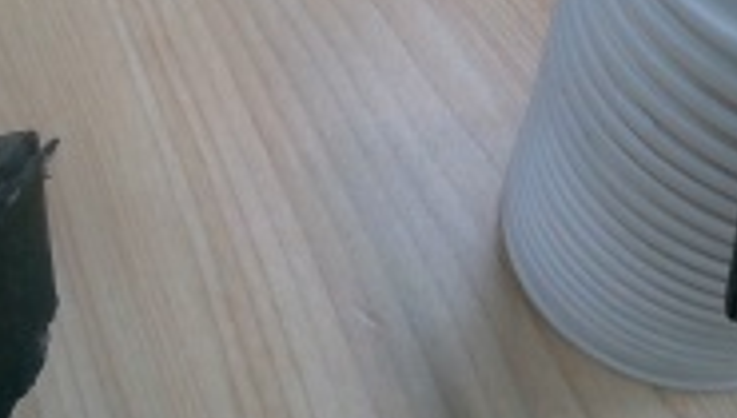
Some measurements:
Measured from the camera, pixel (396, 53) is 9 inches away.
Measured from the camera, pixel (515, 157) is 7 inches away.
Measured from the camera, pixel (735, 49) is 4 inches away.
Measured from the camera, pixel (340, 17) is 9 inches away.
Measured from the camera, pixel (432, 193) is 8 inches away.
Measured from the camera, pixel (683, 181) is 5 inches away.
